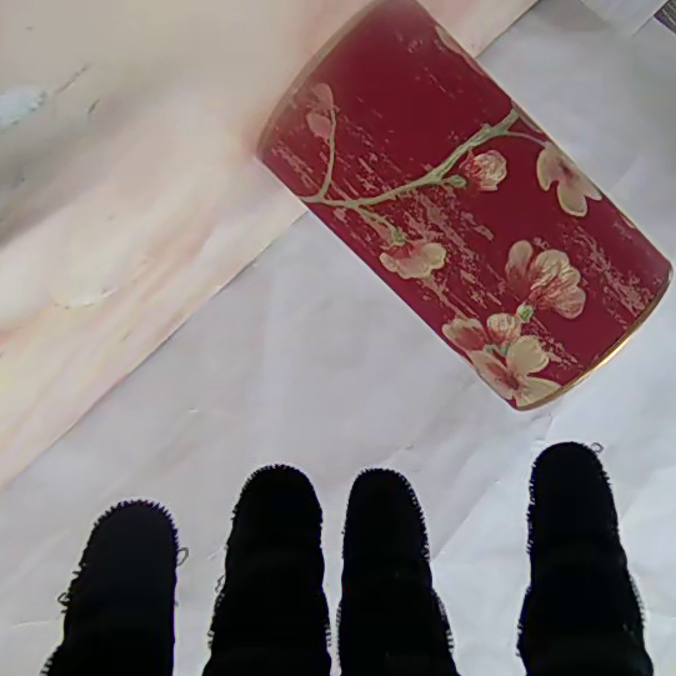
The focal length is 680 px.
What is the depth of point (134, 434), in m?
0.46
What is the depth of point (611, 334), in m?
0.28
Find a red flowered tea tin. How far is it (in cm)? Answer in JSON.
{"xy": [402, 143], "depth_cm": 27.9}
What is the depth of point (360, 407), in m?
0.51
